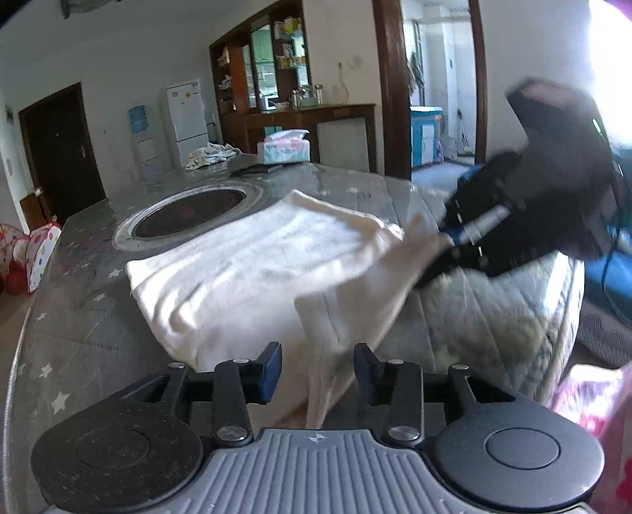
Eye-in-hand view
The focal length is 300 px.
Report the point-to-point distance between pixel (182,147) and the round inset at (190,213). 375.1cm
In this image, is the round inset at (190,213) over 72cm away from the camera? No
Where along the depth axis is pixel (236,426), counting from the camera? 6.2cm
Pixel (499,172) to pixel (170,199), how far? 66.3cm
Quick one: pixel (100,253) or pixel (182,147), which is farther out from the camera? Pixel (182,147)
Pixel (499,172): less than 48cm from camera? Yes
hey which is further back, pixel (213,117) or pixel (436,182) Pixel (213,117)
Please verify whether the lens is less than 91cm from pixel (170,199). Yes
